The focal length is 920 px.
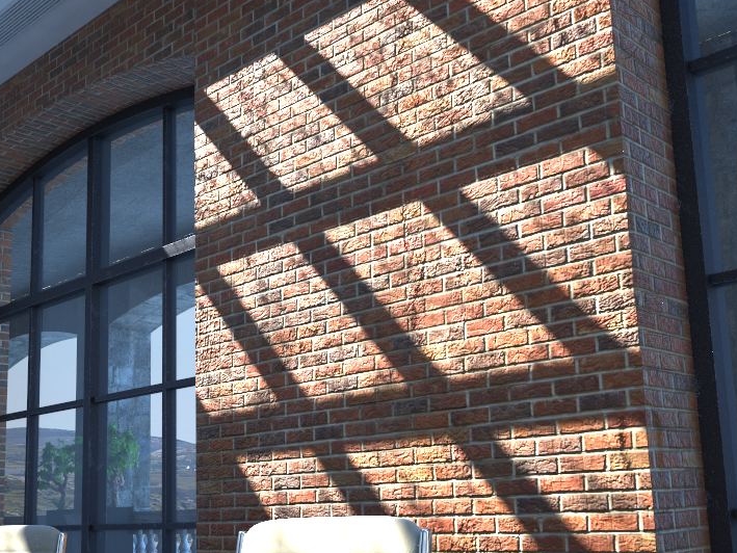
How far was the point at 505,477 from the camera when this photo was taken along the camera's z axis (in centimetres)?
324

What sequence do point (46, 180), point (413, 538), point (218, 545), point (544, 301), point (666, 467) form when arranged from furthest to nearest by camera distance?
point (46, 180)
point (218, 545)
point (544, 301)
point (666, 467)
point (413, 538)

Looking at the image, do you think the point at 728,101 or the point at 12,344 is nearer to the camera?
the point at 728,101

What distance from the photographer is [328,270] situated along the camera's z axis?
4.06 m

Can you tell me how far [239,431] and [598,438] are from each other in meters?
1.91

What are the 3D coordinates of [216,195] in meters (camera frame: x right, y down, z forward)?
(-0.76, -0.40, 4.72)

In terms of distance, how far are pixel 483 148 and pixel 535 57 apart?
377 millimetres

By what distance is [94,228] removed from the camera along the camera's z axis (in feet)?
21.0

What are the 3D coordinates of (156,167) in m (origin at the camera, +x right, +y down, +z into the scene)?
(-1.37, -0.70, 6.06)

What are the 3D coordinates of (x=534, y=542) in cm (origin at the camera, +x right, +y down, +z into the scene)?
(58, 92, 312)

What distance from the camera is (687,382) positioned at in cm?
318

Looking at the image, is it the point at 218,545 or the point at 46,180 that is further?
the point at 46,180

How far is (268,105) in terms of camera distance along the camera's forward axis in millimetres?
4531

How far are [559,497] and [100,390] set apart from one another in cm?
394

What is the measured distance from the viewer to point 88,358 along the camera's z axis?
620cm

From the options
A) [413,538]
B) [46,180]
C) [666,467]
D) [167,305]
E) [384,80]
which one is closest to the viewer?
[413,538]

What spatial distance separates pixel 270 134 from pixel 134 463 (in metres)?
2.46

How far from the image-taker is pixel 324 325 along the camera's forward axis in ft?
13.2

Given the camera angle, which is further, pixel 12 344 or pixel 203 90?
pixel 12 344

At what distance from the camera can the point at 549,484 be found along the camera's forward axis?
3116 mm

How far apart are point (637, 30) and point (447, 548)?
2023 millimetres

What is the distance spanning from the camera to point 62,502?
6304 millimetres

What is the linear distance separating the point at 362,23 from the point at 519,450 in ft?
6.67
